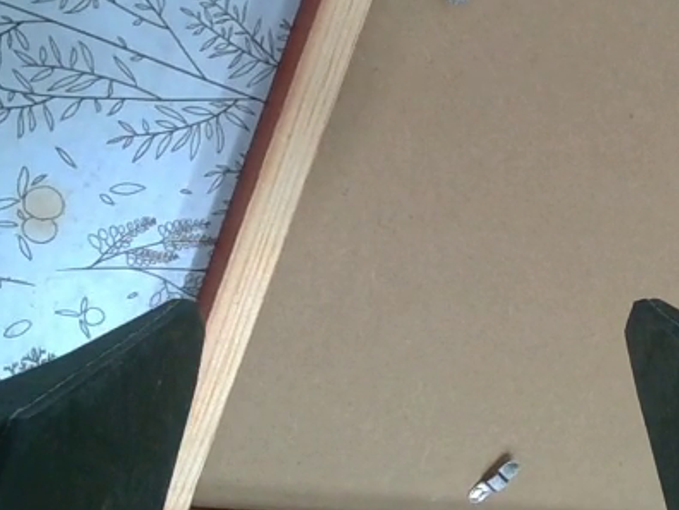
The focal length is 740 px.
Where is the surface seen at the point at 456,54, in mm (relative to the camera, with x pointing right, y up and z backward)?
(38, 65, -232)

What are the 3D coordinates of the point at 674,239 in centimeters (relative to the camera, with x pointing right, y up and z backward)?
(13.8, 0.6, -28.9)

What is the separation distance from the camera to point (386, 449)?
270 mm

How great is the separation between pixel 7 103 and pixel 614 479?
0.278 m

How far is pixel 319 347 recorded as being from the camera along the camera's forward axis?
0.248 metres

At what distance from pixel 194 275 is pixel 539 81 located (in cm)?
13.2

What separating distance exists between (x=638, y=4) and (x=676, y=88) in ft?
0.126

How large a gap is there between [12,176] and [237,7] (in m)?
0.076

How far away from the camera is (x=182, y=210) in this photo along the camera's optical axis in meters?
0.226

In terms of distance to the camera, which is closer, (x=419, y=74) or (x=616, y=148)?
(x=419, y=74)

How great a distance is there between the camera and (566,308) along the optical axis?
0.915 ft

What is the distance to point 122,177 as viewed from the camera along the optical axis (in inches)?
8.56

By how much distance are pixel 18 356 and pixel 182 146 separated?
0.076m

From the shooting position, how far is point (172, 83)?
8.40 inches

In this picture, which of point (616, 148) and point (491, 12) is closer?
point (491, 12)

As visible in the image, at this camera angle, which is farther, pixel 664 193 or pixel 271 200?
pixel 664 193

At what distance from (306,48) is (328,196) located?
0.154 feet

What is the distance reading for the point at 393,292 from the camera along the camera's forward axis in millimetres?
250

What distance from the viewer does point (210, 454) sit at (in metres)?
0.246

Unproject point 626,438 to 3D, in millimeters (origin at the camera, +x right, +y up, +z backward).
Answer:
(127, -81, -315)

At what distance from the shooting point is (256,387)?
9.60 inches

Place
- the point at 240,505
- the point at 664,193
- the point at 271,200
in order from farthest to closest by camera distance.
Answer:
the point at 664,193
the point at 240,505
the point at 271,200

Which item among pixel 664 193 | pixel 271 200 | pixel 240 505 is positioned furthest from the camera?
pixel 664 193
